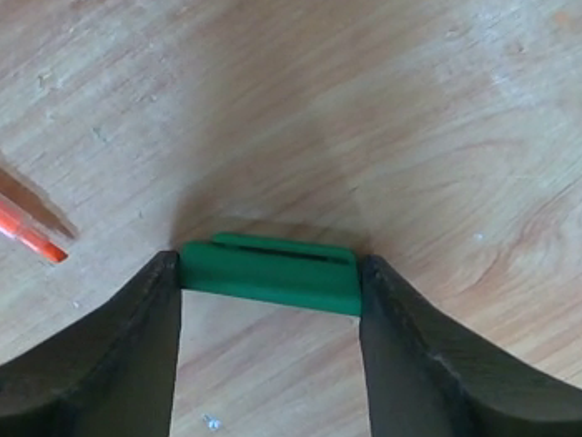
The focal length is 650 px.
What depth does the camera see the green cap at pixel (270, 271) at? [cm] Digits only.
14.5
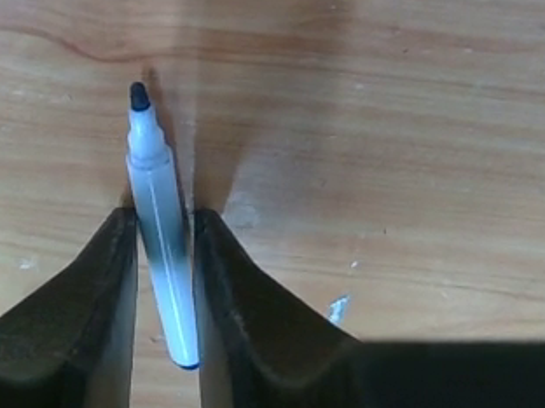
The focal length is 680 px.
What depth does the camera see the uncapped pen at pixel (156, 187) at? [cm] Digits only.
13.5
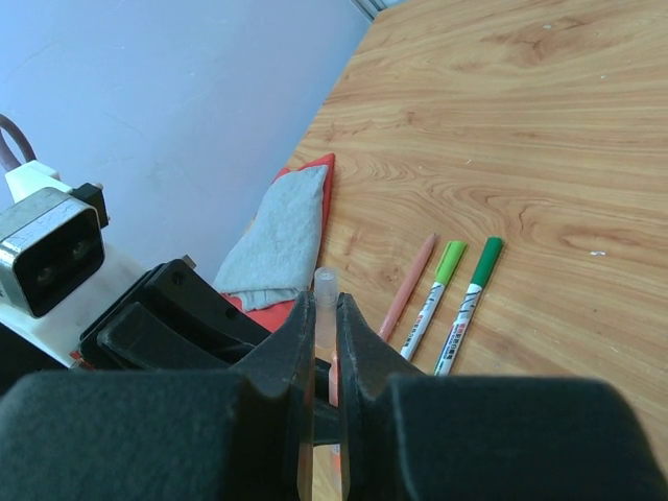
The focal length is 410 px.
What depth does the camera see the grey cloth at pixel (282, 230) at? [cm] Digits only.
54.9
